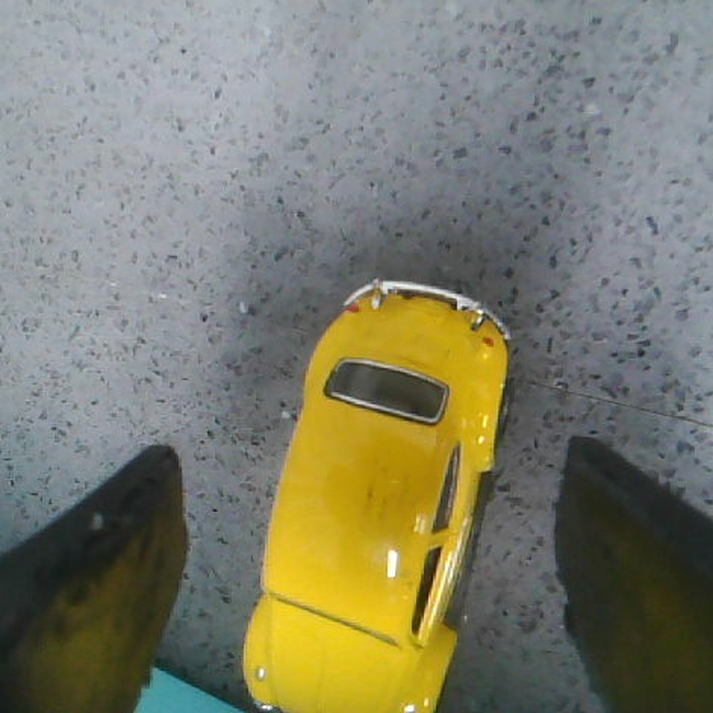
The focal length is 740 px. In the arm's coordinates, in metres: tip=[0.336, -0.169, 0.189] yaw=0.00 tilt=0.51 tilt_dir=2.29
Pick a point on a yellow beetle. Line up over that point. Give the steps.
Yellow beetle: at (385, 486)
Going straight down, the gripper lands at: (421, 487)
Offset right in the image ≈ -0.007 m
Offset up in the image ≈ -0.001 m
Image right, in the arm's axes = (cos(yaw), sin(yaw)) = (cos(0.00), sin(0.00)) = (1.000, 0.000)
Image up, in the arm's axes = (-sin(yaw), cos(yaw)) = (0.000, 1.000)
Move = offset right · image right + offset up · image up = -0.007 · (1.000, 0.000) + (-0.001) · (0.000, 1.000) = (-0.007, -0.001) m
Target = tip + move = (0.336, -0.169) + (-0.007, -0.001) = (0.329, -0.170) m
Distance to move = √((-0.007)² + (-0.001)²) = 0.007 m
Lined up before the move (within 0.02 m)? 0.007 < 0.02, so yes
